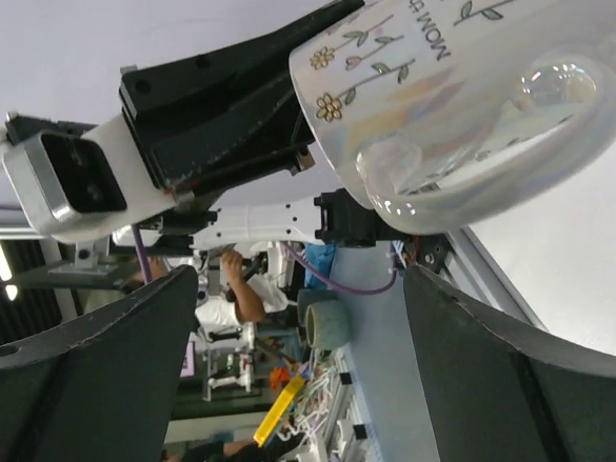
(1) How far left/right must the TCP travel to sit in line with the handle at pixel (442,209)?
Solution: It comes to 5 centimetres to the right.
